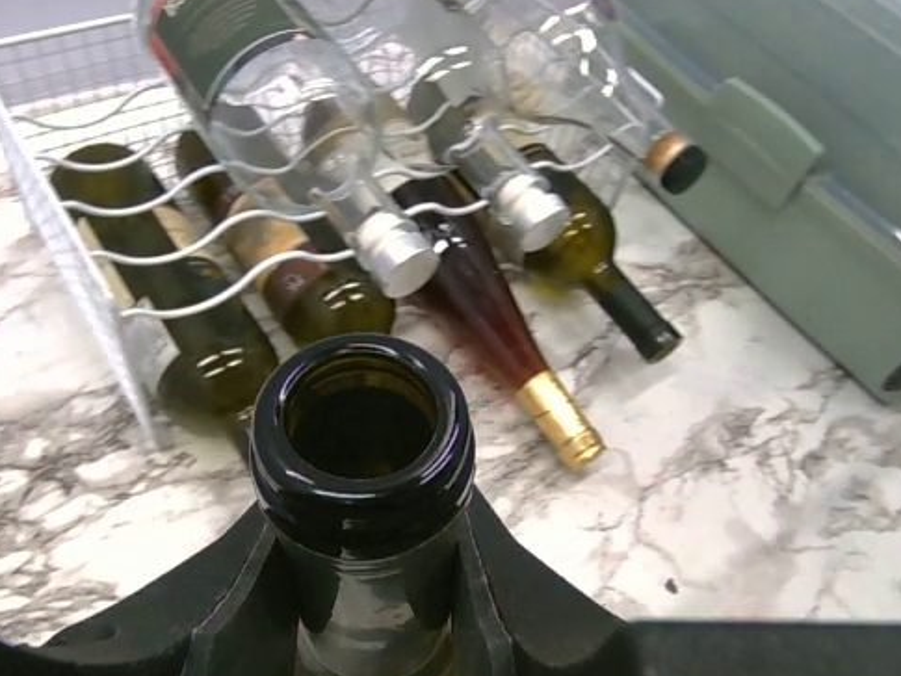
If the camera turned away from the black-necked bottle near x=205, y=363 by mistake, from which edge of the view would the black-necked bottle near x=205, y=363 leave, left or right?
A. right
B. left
B
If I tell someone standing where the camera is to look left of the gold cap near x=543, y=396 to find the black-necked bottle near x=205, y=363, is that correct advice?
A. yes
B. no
A
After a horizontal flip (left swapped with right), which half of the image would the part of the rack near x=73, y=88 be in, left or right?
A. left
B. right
B
